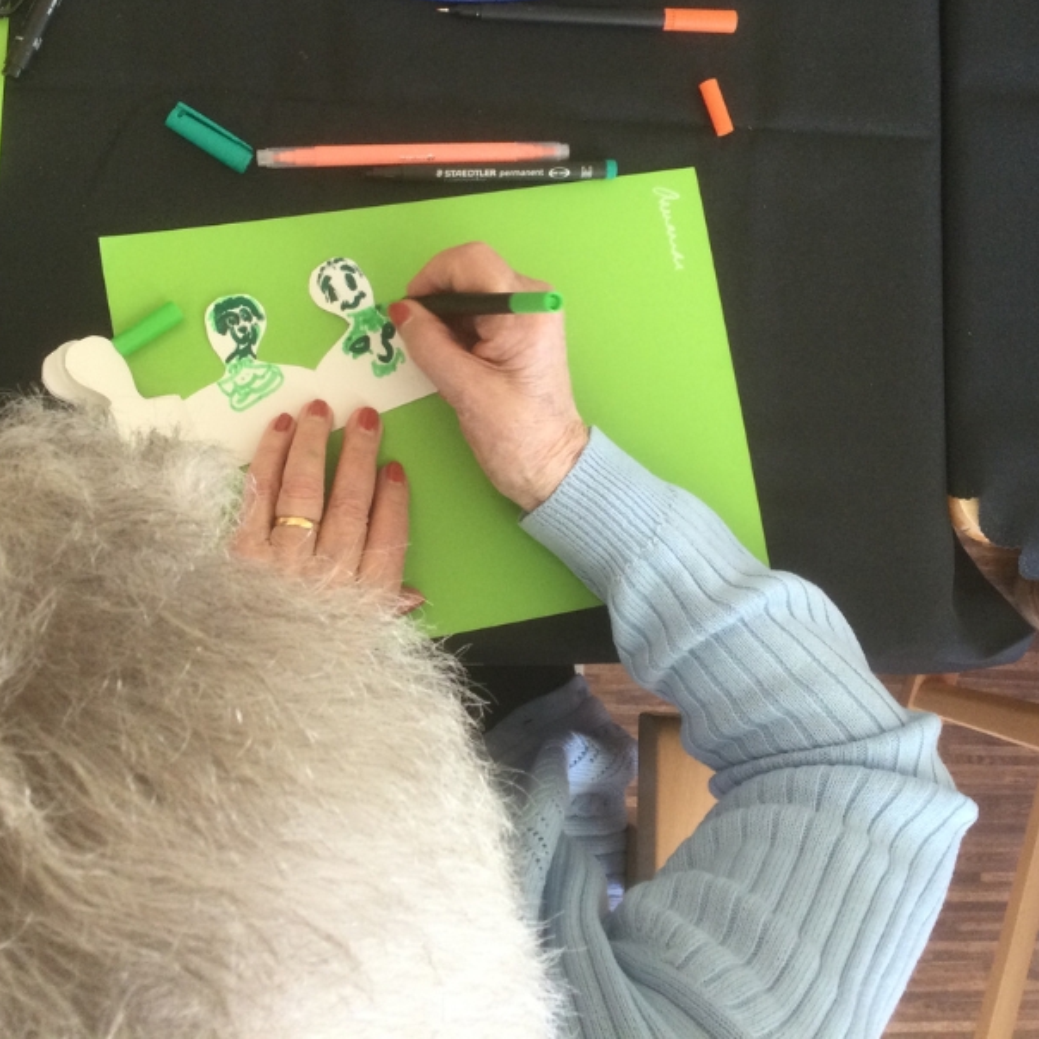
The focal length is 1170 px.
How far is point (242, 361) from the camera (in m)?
0.72
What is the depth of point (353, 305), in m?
0.73
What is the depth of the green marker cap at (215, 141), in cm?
72.9
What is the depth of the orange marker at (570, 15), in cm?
76.9
